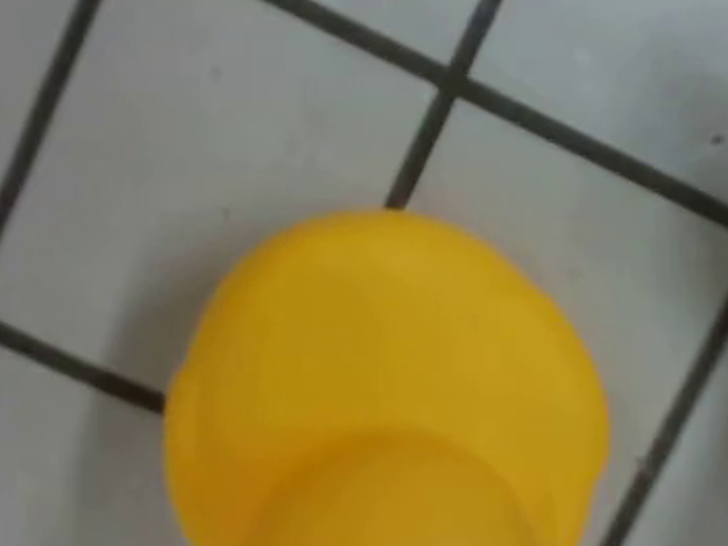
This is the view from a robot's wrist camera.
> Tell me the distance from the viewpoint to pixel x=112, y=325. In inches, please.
~6 inches
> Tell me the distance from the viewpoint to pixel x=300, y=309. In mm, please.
~134 millimeters
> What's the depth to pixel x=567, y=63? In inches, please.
~6 inches
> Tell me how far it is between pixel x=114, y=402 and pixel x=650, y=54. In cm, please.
~8 centimeters
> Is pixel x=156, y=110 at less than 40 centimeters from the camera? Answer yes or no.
Yes
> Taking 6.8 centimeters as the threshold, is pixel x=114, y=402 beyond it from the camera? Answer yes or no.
Yes
